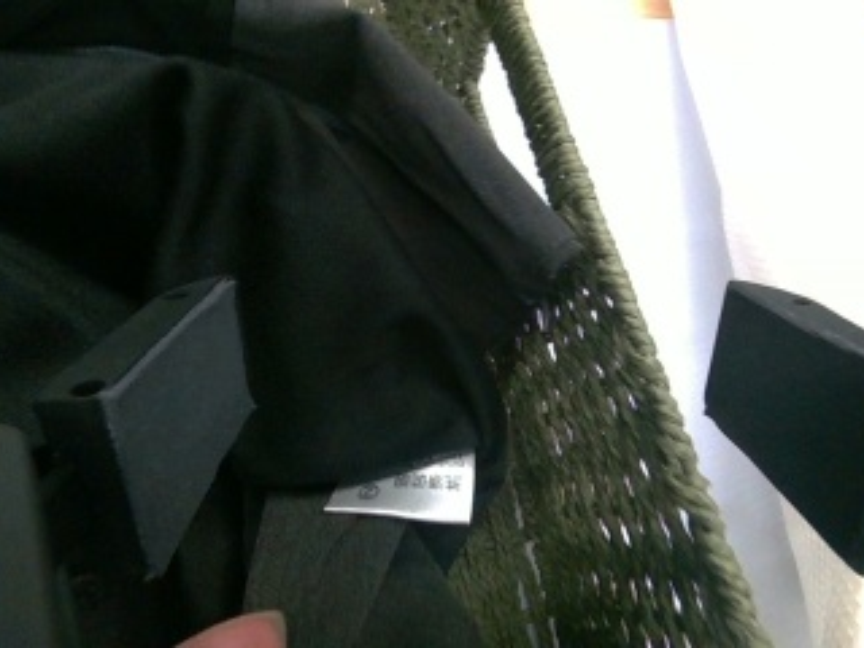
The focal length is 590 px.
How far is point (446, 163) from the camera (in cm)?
16.8
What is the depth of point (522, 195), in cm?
16.3
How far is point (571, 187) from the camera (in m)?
0.17
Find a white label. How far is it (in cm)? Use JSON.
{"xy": [425, 492], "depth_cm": 14.6}
